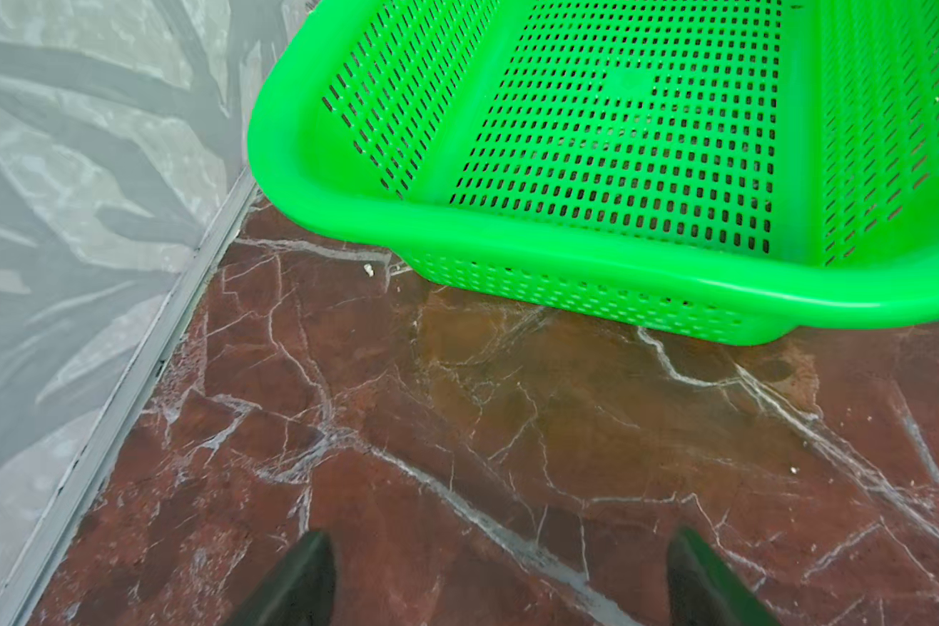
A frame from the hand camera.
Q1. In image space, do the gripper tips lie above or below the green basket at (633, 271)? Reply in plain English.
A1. The gripper tips appear below the green basket at (633, 271) in the camera image.

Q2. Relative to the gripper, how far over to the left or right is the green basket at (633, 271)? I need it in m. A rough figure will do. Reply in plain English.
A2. The side offset from the fingertips to the green basket at (633, 271) works out to 0.04 m to the right.

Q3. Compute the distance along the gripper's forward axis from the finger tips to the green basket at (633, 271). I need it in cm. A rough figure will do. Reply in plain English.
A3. To be level with the green basket at (633, 271), the gripper must still advance 5 cm.

